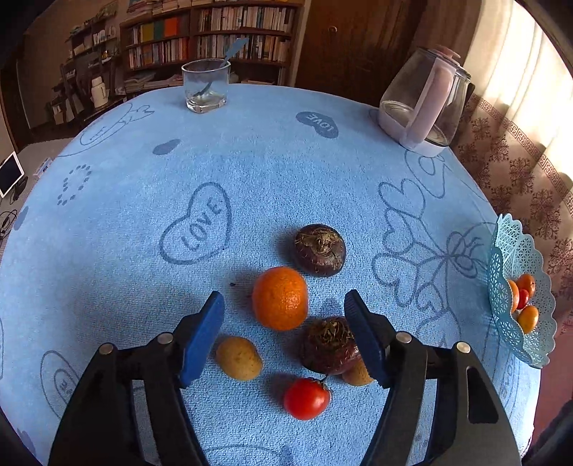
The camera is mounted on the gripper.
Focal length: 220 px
<question>For this image, is the spot at [220, 210] less than 0.3 meters away from the camera? (Y/N)</question>
<answer>Y</answer>
<question>Estimate how far from the lens the spot at [171, 85] is.</question>
<answer>The spot at [171, 85] is at a depth of 1.426 meters.</answer>
<question>How far from the camera would you say the spot at [240, 263] is?</question>
<answer>The estimated depth of the spot at [240, 263] from the camera is 0.160 meters.</answer>
